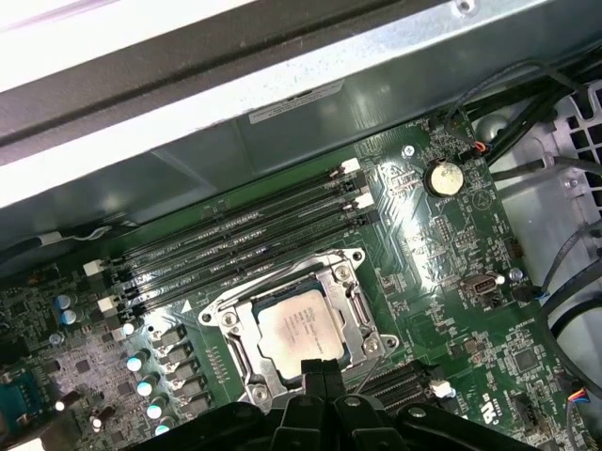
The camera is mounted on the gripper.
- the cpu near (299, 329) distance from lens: 8.3 in.
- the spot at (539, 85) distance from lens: 9.6 in.
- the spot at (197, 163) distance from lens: 5.4 in.
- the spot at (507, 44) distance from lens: 5.7 in.
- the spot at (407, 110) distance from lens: 7.7 in.
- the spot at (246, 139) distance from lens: 5.1 in.
